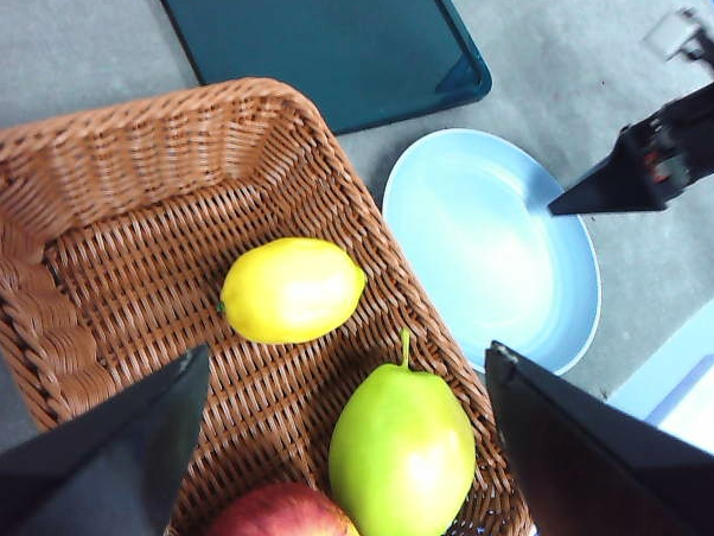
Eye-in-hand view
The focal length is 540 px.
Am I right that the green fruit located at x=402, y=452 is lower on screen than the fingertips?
Yes
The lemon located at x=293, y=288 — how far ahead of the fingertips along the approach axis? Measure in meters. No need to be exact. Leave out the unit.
0.14
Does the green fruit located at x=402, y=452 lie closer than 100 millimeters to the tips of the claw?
No
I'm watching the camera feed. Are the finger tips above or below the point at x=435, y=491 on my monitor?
Above
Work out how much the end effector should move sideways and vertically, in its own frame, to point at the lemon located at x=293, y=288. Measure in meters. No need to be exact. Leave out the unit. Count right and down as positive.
[-0.03, 0.04]
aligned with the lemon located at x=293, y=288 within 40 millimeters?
No
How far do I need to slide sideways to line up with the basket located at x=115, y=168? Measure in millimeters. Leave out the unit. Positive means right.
-124
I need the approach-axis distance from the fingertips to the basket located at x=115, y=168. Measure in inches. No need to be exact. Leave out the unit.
7
